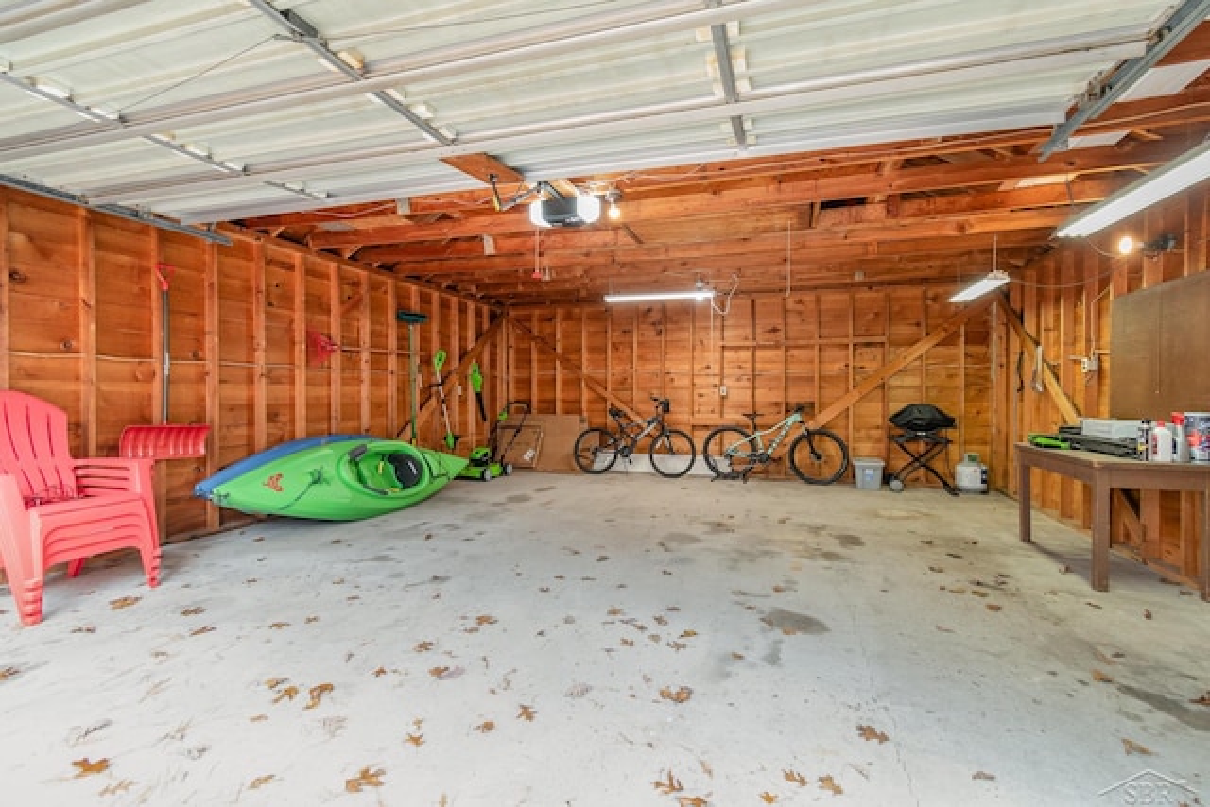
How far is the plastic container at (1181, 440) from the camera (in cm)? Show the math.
Edges: (1178, 412), (1182, 462)
True size ≈ 30.4 cm
Size in the image = √((1182 − 1178)² + (462 − 412)²) = 50 px
Focal length ≈ 510 px
Depth = focal length × true size / size in the image = 510 × 30.4 / 50 = 310.1 cm
